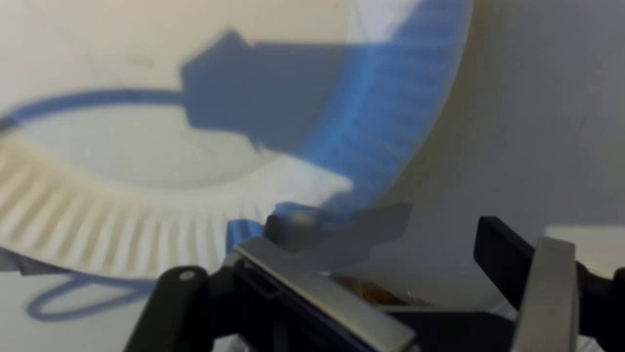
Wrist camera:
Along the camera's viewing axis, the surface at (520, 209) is 19.5 centimetres out.
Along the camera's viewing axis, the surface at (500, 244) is 14.4 centimetres out.
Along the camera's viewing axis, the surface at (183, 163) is 15.6 centimetres out.
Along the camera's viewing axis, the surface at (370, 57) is 14.4 centimetres out.
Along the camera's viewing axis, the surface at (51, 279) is 17.7 centimetres out.
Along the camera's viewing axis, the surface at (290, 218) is 16.4 centimetres out.
